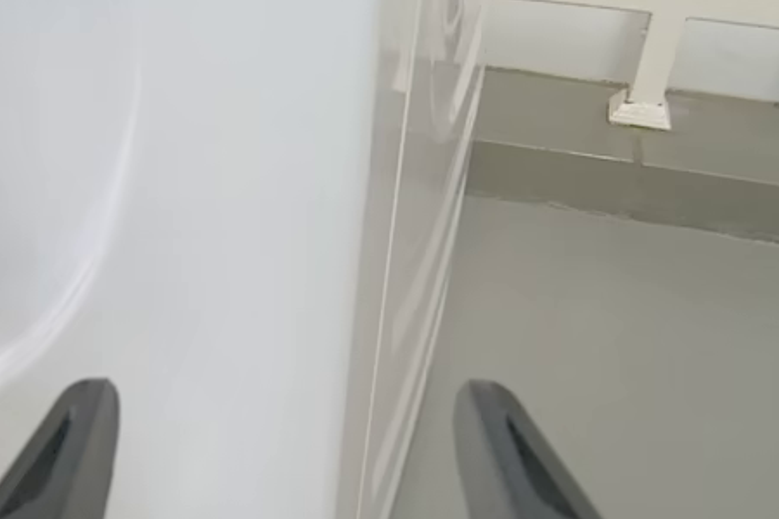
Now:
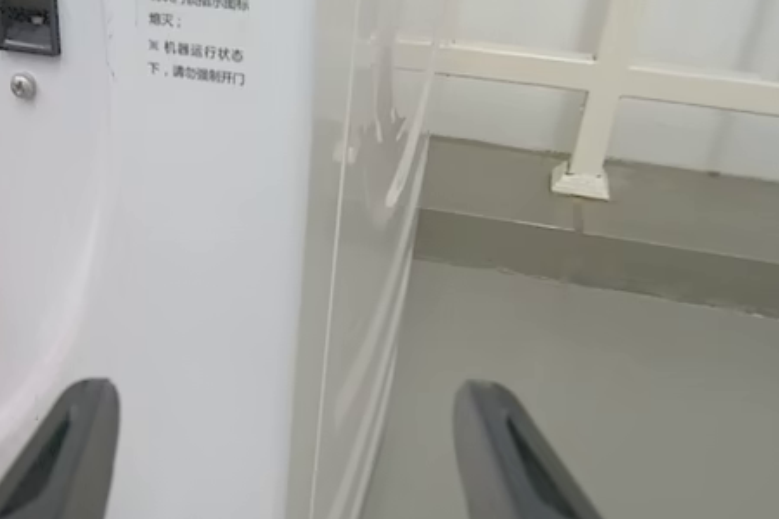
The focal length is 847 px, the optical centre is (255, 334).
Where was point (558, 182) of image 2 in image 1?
[616, 112]
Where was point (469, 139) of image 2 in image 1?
[522, 69]
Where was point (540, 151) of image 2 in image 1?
[597, 80]
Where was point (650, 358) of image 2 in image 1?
[712, 297]
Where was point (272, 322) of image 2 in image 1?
[332, 226]
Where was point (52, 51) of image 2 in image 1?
out of view
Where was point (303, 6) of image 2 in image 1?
out of view
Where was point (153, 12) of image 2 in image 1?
out of view
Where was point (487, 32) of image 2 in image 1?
out of view
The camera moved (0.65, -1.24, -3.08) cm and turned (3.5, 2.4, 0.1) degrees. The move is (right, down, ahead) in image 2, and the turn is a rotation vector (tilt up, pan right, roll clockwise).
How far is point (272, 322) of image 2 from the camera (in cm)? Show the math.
Match in image 1: (332, 226)
Lens distortion: small
Corrected for the turn = (332, 226) rotated by (-3.5, -2.4, -0.1) degrees = (296, 278)
Disparity in y = 278 − 322 = -44 px
Pixels from centre = 278 − 334 = -56 px
Depth = (focal length × move down − pixels from centre × move ahead) ÷ disparity = (847 × (-1.24) − (-56) × (-3.08)) ÷ (-44) = (-1050.28 − 172.48) ÷ (-44) = -1222.76 ÷ (-44) = 27.8 cm
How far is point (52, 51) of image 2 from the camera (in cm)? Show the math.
Match in image 1: out of view, so can't triangulate
Depth ≈ 26.6 cm
